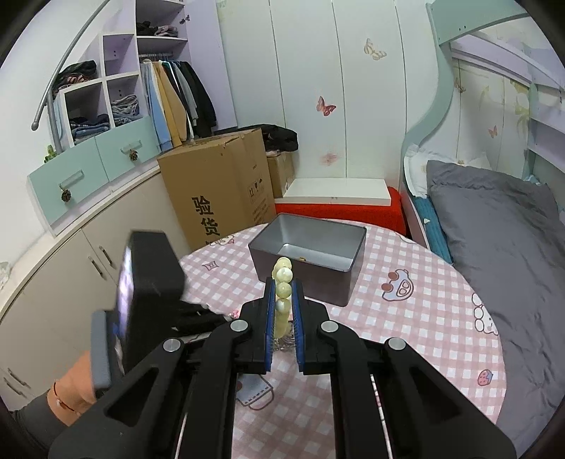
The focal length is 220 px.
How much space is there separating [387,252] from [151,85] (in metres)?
1.289

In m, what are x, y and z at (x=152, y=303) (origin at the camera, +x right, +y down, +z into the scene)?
(-0.060, 0.034, 0.084)

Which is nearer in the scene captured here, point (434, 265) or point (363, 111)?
point (434, 265)

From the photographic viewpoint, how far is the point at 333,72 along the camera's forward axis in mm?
1032

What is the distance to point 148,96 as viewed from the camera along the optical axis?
856mm

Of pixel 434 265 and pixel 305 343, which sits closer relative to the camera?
pixel 305 343

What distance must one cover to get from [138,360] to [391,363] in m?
0.120

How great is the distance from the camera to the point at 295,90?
1168mm

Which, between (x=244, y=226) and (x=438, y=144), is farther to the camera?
(x=438, y=144)

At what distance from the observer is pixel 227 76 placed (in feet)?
3.808

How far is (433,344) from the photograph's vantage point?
0.186 m

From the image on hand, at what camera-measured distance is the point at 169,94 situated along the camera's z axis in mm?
916

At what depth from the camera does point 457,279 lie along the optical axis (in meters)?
0.253

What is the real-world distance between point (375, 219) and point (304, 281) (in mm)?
1000

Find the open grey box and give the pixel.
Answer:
(307,258)

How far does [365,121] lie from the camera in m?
1.157

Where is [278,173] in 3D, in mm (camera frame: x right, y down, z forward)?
(-18, -316, 1197)

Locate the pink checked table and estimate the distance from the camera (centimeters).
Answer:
(406, 318), 22.9 centimeters

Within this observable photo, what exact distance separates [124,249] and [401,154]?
5.323 feet
